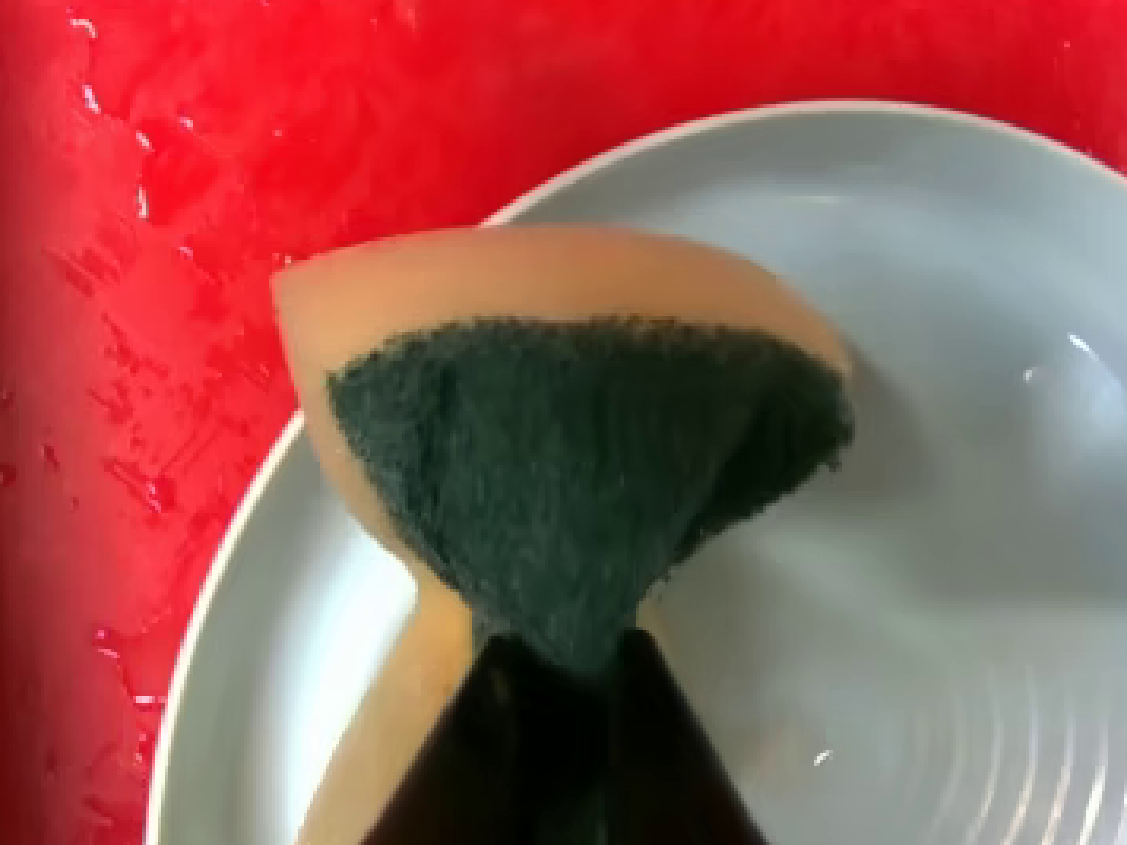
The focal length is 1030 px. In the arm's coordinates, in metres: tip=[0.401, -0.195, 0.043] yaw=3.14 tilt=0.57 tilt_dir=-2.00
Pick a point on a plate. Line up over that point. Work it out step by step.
Plate: pixel (1049, 606)
Going straight down, the gripper lands at: (477, 587)
Offset right in the picture ~ 0.093 m
Offset up in the picture ~ -0.007 m
Picture right, in the arm's axes = (cos(yaw), sin(yaw)) = (cos(3.14), sin(3.14)) = (-1.000, 0.002)
Picture up, in the arm's axes = (-sin(yaw), cos(yaw)) = (-0.002, -1.000)
Move = offset right * picture right + offset up * picture up = 0.093 * (-1.000, 0.002) + (-0.007) * (-0.002, -1.000) = (-0.093, 0.007) m
New position = tip + move = (0.401, -0.195) + (-0.093, 0.007) = (0.308, -0.188) m
Length of the move = sqrt((-0.093)**2 + 0.007**2) = 0.093 m
Lined up before the move (within 0.02 m)? 0.093 >= 0.02, so no
